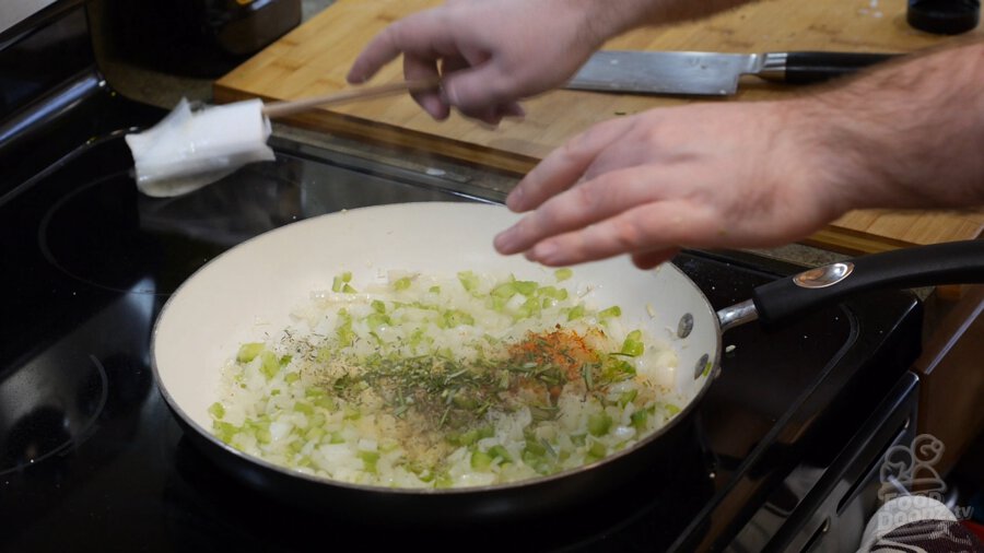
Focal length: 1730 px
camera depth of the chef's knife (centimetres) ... 120.5
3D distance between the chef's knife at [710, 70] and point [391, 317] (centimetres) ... 34.0
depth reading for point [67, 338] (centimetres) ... 99.4
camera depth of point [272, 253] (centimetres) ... 101.2
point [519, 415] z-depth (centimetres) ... 90.0
